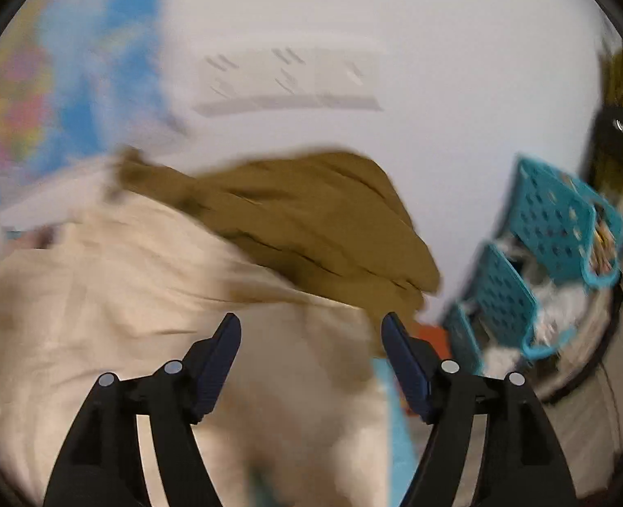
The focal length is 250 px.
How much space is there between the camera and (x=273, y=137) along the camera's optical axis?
292mm

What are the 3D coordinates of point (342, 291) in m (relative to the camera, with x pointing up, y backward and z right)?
(-0.037, -0.243, 0.031)

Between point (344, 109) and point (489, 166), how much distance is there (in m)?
0.272

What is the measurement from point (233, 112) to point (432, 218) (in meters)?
0.360

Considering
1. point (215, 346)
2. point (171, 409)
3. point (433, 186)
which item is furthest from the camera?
point (433, 186)

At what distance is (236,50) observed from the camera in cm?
20.6

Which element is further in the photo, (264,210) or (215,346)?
(264,210)

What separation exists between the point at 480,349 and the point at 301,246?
56.8 centimetres

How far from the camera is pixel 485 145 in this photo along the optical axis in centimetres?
30.2

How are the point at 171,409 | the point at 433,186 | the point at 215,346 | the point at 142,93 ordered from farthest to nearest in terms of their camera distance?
the point at 433,186 > the point at 142,93 > the point at 215,346 > the point at 171,409

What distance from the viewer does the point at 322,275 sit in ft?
0.805

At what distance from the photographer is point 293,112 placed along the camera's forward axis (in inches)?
10.60

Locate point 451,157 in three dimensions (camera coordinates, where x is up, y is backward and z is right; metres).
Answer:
(0.146, -0.321, 0.214)

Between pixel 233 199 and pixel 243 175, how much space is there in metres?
0.056

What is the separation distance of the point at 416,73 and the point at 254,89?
0.659ft

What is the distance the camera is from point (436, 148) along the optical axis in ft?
1.022

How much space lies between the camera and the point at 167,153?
28.5cm

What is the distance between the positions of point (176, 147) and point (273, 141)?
13.5 cm

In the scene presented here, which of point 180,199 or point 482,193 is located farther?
point 482,193

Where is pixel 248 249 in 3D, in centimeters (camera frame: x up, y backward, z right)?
(0.5, -24.9, -6.4)

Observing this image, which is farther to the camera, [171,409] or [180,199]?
[180,199]

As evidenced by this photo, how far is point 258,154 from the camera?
12.11 inches

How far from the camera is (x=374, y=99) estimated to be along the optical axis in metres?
0.261
